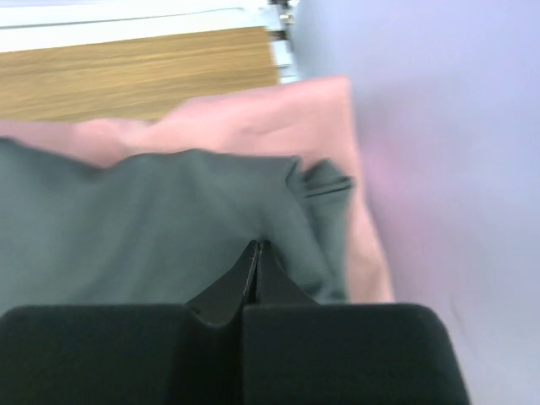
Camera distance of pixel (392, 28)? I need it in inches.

8 inches.

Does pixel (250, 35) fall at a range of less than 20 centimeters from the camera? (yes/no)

No.

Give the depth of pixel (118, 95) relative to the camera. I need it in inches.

8 inches.

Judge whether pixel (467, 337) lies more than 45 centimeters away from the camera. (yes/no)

No.

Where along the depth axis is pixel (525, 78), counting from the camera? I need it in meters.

0.14 meters.

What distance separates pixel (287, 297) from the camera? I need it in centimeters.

9 centimeters.

